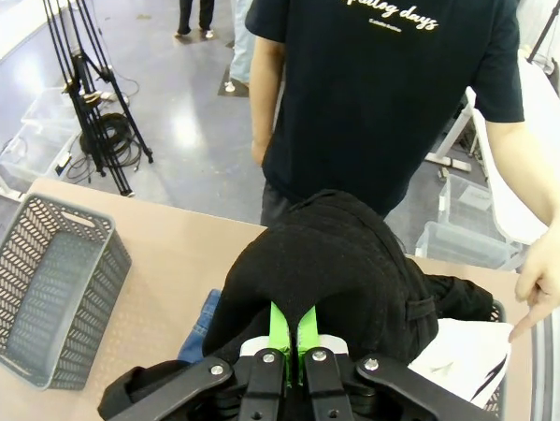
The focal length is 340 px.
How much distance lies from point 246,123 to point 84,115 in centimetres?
96.8

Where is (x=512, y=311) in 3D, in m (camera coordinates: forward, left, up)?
(0.576, -0.494, -0.214)

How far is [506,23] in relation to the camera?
0.36m

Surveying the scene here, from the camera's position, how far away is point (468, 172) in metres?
1.96

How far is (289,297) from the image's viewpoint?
0.12 metres

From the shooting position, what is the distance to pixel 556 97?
3.668 ft

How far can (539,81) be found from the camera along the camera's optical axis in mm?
1162

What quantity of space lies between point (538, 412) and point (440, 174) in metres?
1.54

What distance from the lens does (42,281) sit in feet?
1.79

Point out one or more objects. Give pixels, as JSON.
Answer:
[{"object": "black garment", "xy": [334, 266]}]

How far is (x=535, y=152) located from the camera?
0.37m

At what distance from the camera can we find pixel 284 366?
8.6cm

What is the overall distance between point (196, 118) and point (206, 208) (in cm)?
67.8

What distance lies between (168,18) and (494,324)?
3.42 m

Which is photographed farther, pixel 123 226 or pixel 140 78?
pixel 140 78

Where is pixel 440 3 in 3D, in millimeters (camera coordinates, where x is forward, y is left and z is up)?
(363, -218, 283)

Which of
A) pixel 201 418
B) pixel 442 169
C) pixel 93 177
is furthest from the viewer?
pixel 442 169

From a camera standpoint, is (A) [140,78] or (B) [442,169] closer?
(B) [442,169]
